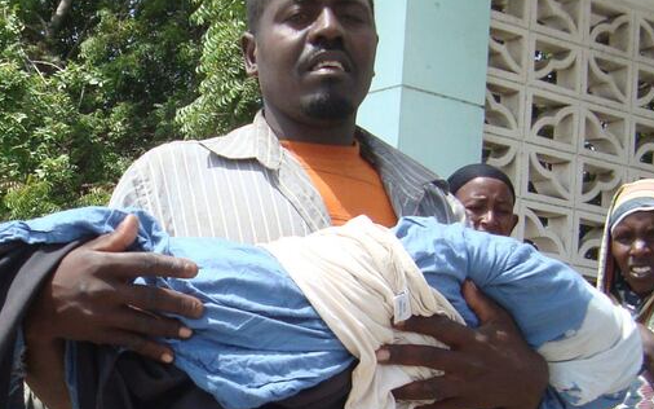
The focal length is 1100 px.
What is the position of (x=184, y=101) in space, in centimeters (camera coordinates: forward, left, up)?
(1096, 142, 102)

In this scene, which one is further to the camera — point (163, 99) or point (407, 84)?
point (163, 99)

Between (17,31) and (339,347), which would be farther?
(17,31)

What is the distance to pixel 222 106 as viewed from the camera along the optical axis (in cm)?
815

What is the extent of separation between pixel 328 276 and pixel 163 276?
9.3 inches

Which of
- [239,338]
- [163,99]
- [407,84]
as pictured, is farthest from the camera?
[163,99]

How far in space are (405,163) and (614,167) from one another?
3.91m

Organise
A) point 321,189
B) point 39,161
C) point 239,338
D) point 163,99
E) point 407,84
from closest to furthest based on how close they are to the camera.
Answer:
point 239,338 < point 321,189 < point 407,84 < point 39,161 < point 163,99

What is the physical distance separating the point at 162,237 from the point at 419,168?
670 mm

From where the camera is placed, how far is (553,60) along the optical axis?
18.6 feet

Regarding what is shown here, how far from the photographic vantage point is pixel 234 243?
1610 millimetres

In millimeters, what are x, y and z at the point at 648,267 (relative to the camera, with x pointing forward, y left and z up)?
(3684, -1068, -209)

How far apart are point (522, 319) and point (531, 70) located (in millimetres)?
4010

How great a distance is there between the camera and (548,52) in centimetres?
577

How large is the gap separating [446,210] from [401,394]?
56 centimetres

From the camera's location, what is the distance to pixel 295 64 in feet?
6.41

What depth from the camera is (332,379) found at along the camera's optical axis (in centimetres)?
155

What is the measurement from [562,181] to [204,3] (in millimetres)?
4058

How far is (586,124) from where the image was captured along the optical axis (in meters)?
5.77

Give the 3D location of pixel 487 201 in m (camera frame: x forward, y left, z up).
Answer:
(4.13, -0.60, 0.01)

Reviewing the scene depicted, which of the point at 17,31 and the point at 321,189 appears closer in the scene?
the point at 321,189

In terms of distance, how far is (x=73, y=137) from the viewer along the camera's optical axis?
1038 centimetres

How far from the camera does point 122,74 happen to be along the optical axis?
11187 millimetres
